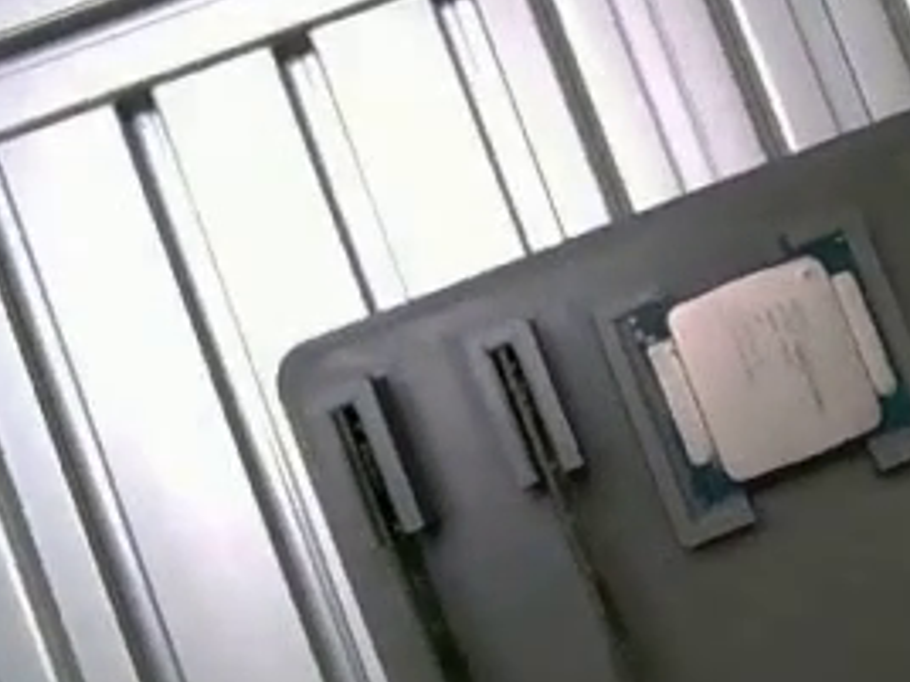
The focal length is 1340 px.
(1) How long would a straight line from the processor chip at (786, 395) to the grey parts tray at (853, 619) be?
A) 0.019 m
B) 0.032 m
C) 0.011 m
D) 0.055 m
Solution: D)
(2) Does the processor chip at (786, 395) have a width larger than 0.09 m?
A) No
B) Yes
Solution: A)
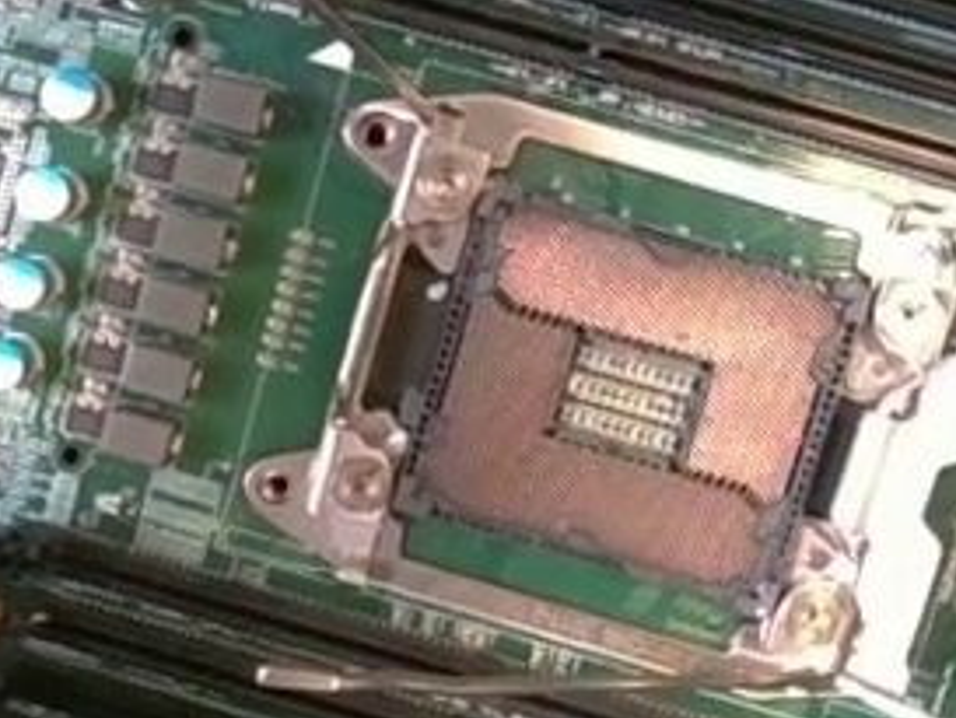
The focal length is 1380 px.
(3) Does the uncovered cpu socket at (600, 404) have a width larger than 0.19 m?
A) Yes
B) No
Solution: B)
